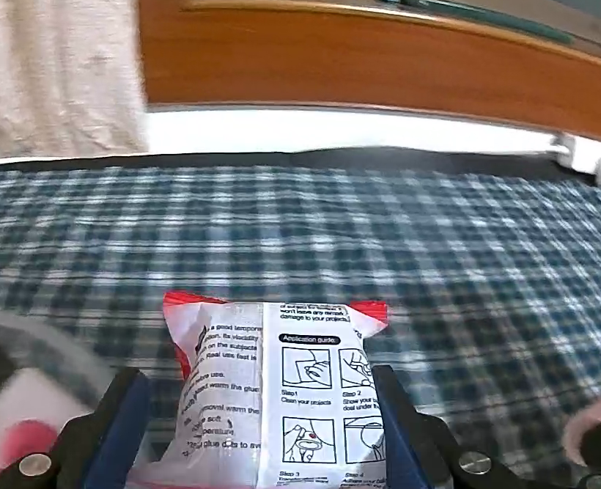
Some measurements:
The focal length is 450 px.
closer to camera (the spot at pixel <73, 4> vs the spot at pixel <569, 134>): the spot at pixel <73, 4>
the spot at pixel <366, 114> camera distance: 0.480 m
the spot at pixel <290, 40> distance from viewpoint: 0.421 m
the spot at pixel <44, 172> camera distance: 0.416 m
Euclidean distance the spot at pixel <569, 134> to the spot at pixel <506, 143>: 0.101 m
